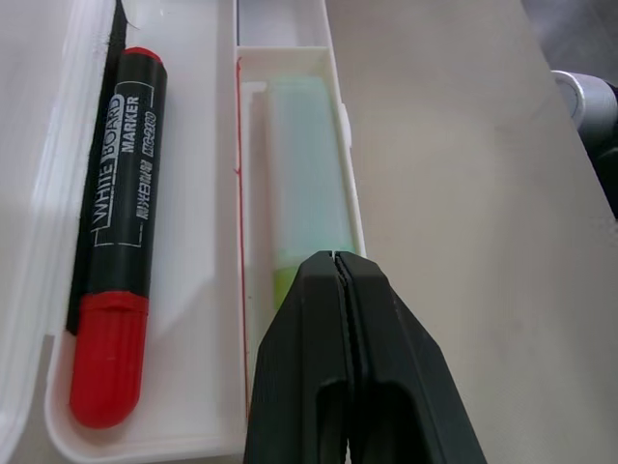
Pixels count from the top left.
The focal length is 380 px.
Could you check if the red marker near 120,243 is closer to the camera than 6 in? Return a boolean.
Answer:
True
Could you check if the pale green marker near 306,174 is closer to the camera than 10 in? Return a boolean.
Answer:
True
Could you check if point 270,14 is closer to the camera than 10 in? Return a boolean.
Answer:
True
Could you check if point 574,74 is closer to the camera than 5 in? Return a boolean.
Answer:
False
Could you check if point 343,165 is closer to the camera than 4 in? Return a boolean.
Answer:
False
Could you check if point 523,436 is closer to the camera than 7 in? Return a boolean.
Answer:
True
